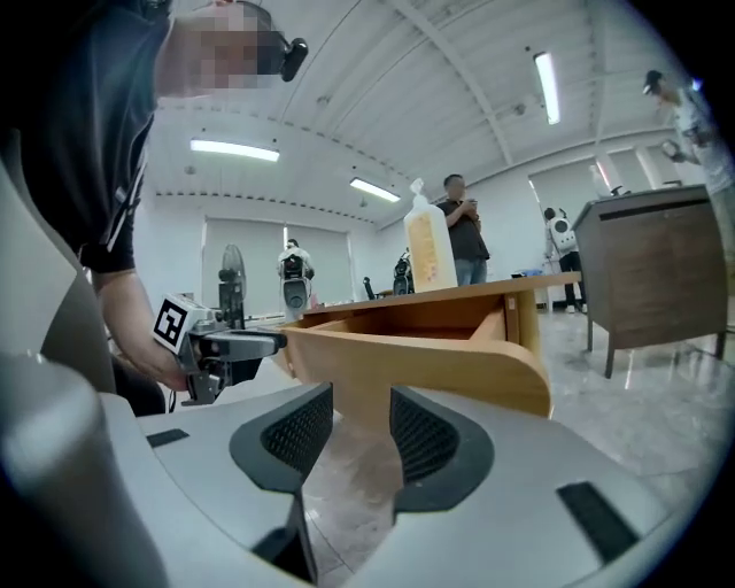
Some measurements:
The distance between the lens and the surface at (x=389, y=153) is 7.9 feet.
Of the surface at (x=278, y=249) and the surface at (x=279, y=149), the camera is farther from the surface at (x=278, y=249).
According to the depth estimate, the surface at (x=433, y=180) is 10.4 feet from the camera.
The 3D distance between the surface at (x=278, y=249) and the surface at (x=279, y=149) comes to 6.9 feet.
